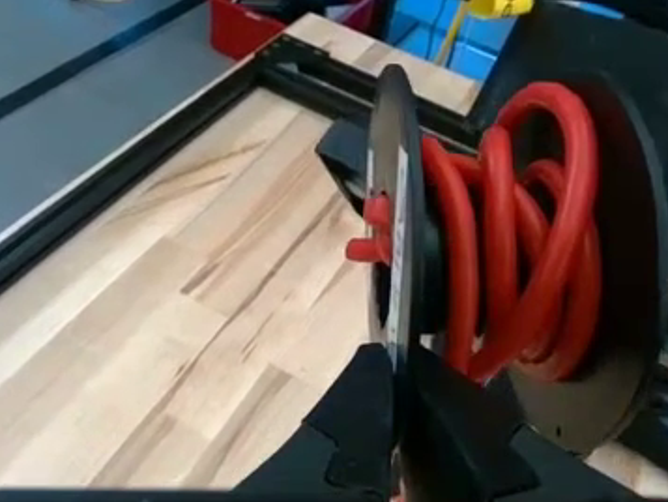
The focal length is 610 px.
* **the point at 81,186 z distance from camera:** 18.5 inches
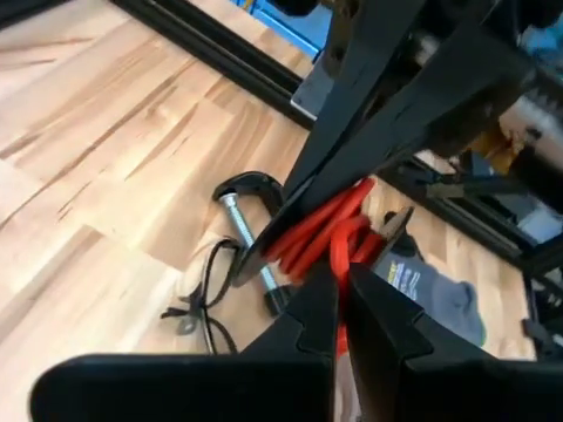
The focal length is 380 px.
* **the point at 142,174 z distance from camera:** 14.4 inches
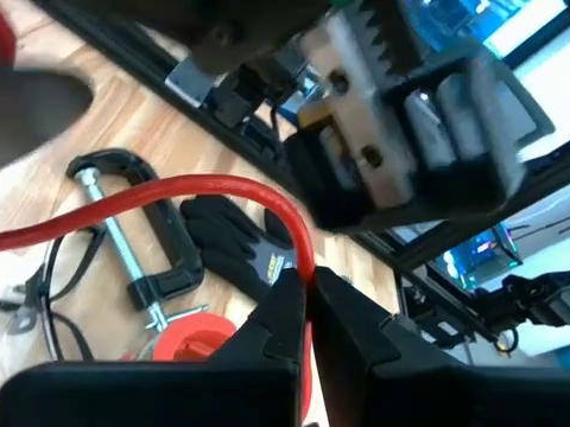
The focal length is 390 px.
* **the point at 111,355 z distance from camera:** 10.1 inches
